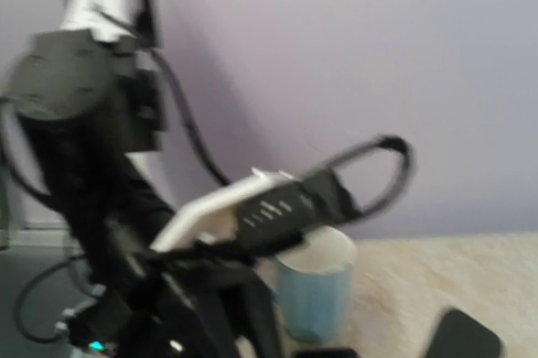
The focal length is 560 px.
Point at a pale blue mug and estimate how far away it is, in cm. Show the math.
Location: (313, 289)
Edges: (278, 278), (349, 288)
Span in pixels = sqrt((349 - 278)**2 + (288 - 278)**2) = 72 px
Physical span ~ 7.5 cm
Depth = focal length * physical span / span in pixels = 560 * 7.5 / 72 = 58.3 cm
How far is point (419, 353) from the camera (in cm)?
56.1
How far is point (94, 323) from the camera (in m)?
0.259
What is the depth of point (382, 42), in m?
0.689
